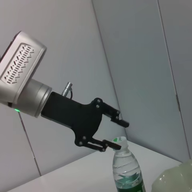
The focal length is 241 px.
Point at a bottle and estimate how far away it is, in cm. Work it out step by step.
Pixel: (126, 170)
Endpoints: (112, 168), (138, 163)
Size in pixels = √((138 - 112)² + (168 - 163)²) = 26 px
Real size ≈ 5.4 cm
Distance = focal length · real size / size in pixels = 241 · 5.4 / 26 = 50.1 cm
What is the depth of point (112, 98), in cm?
96.7
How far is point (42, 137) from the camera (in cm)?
84.8
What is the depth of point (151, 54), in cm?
66.7
